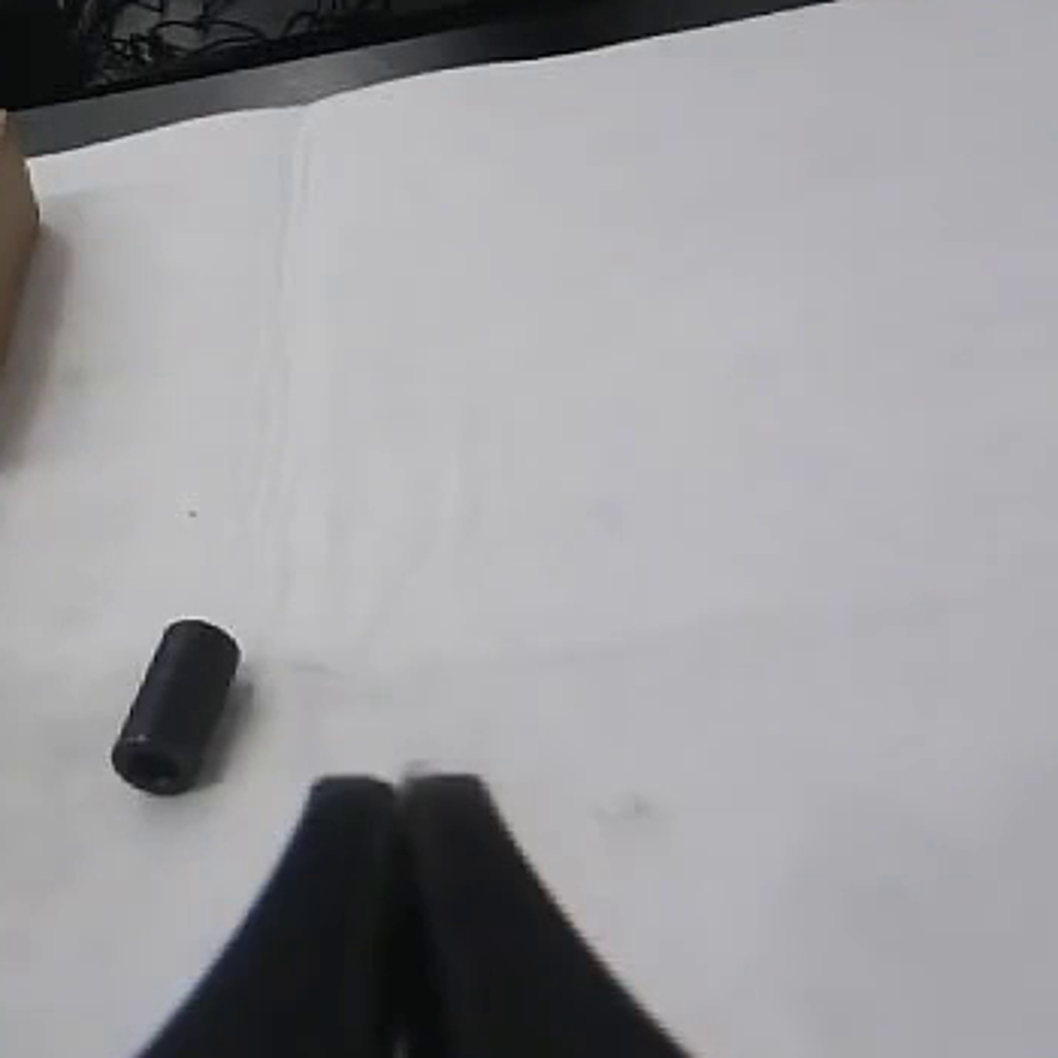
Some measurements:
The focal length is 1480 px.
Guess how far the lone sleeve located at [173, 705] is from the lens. Approximately 30.8 cm.
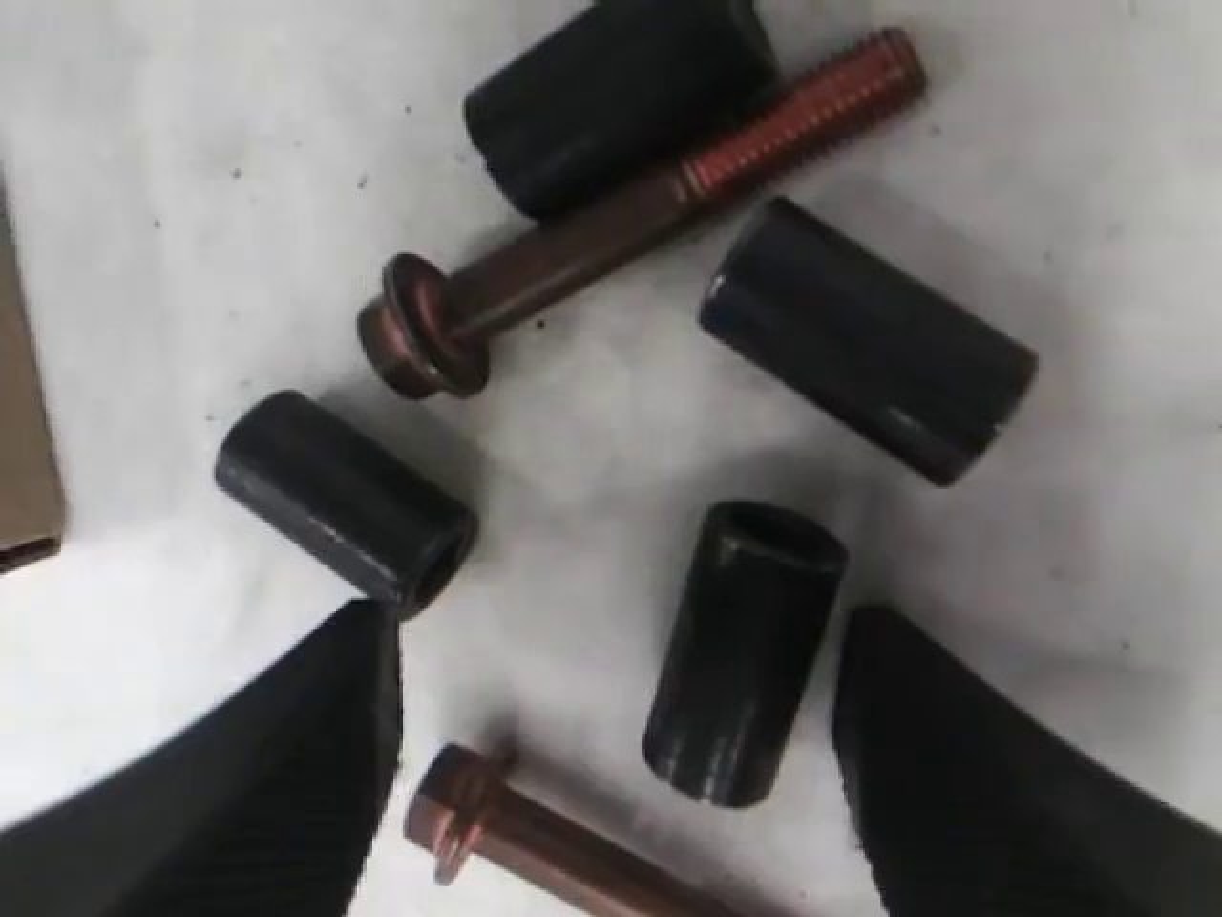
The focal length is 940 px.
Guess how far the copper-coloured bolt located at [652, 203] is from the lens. Approximately 11.3 cm.
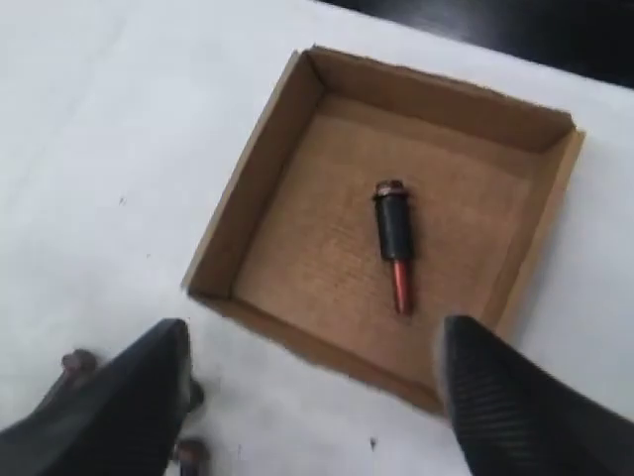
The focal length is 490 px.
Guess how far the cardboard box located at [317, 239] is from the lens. Approximately 28.9 cm.
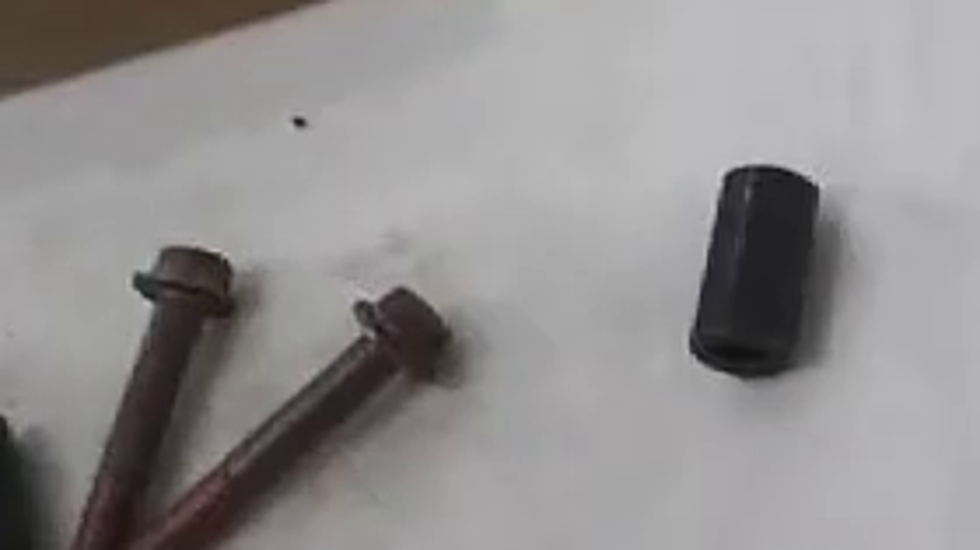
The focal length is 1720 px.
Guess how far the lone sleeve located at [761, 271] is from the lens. Approximately 28.6 cm.
